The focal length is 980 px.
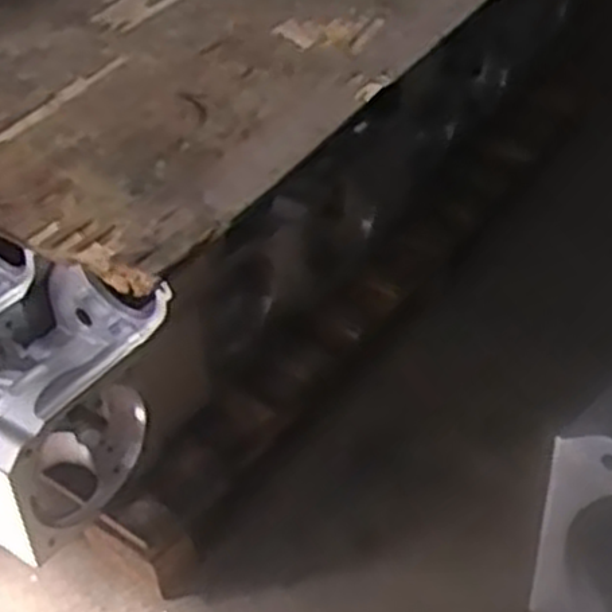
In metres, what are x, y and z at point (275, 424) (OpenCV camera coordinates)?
(-0.038, 0.148, 1.237)

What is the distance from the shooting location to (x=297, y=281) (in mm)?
1262

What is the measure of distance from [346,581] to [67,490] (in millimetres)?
336

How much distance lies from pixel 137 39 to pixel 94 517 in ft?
1.86

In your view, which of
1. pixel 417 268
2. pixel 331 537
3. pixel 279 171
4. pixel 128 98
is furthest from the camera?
pixel 417 268

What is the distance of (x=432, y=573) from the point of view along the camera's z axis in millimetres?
1157

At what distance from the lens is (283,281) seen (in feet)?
4.08

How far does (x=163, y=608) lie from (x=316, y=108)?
1.911 feet

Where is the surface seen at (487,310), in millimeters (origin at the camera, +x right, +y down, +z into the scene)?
(269, 6, 1440)

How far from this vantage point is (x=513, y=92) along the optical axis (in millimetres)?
1688

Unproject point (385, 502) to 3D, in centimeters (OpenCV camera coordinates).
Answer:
(10.0, 24.6, 123.8)

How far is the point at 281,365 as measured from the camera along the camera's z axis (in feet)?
4.09

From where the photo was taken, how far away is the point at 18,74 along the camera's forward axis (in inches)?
44.90

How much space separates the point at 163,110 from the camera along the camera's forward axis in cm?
104.5

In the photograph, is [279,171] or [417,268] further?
[417,268]

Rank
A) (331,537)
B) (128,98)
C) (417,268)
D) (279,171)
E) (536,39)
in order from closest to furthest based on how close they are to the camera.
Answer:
(279,171) < (128,98) < (331,537) < (417,268) < (536,39)

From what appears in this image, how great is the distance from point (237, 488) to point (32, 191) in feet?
1.48

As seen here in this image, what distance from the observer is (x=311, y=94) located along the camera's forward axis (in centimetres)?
106.2

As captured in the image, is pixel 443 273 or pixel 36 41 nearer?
pixel 36 41

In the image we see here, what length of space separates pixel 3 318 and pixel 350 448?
0.46m

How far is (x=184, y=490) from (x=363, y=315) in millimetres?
335

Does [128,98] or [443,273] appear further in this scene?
[443,273]

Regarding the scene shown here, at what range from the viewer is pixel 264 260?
1.21 meters
